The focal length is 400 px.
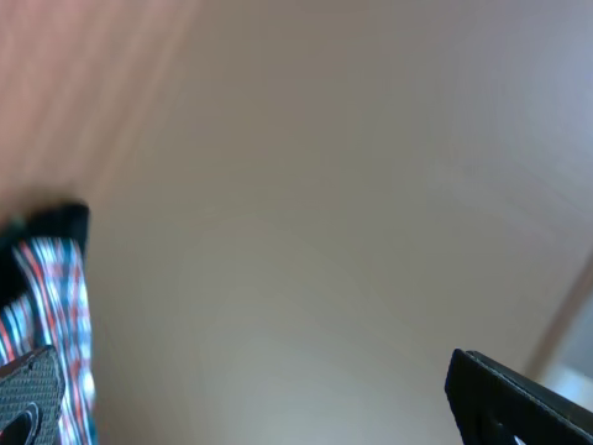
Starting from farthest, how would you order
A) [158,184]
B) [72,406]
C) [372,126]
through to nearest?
[372,126]
[158,184]
[72,406]

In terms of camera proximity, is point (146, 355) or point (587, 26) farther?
point (587, 26)

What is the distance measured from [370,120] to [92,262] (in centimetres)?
46.5

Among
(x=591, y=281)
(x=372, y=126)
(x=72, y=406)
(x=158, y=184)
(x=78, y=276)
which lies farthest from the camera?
(x=591, y=281)

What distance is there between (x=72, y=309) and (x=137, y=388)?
0.946 ft

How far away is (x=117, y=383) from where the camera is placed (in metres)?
0.58

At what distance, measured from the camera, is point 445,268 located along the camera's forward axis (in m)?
0.65

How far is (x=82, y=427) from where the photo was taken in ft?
1.11

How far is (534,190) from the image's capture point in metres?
0.67

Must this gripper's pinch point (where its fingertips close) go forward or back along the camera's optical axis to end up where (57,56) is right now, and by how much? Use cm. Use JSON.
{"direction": "forward", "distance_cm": 18.3}

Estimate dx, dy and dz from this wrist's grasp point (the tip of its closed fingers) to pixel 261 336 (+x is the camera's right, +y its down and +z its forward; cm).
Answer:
(-4.7, 14.1, 51.8)

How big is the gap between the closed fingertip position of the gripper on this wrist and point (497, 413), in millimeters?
49

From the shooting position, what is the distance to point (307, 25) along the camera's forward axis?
590mm

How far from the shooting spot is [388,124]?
620 millimetres

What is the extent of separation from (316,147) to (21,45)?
42.2cm

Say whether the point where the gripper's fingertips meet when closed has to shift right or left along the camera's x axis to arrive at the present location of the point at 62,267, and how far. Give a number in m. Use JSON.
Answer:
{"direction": "left", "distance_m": 0.200}

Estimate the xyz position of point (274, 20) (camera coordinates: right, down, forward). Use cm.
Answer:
(-3.2, -29.6, 58.2)

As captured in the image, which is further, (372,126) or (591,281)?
(591,281)

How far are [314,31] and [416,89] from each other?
7.01 inches

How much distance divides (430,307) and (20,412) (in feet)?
2.11

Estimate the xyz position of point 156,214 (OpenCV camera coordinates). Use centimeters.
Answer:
(-20.7, -1.2, 57.5)

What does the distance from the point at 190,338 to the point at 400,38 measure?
55.1 centimetres

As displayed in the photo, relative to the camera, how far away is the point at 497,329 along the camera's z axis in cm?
67.6

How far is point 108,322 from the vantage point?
57.5 cm

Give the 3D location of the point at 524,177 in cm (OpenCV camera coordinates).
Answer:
(35.9, -7.2, 66.1)

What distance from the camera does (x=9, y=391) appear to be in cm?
6.9

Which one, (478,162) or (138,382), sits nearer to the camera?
(138,382)
